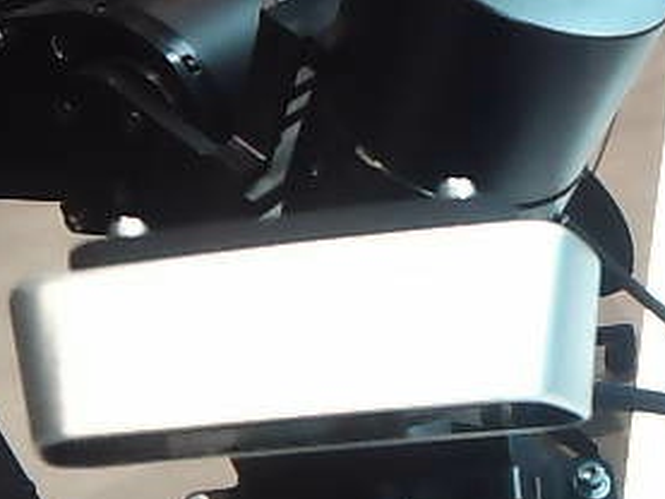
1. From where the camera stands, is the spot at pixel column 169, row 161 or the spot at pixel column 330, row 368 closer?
I'd say the spot at pixel column 330, row 368.
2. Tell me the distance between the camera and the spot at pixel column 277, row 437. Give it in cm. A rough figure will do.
Roughly 13 centimeters from the viewpoint.
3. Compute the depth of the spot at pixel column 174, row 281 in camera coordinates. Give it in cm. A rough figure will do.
Looks like 13 centimeters.
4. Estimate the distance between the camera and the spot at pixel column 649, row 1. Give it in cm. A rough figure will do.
20 centimeters, roughly.
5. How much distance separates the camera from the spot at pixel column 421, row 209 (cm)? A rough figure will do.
It's about 14 centimeters away.
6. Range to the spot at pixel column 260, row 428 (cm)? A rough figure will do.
It's about 13 centimeters away.
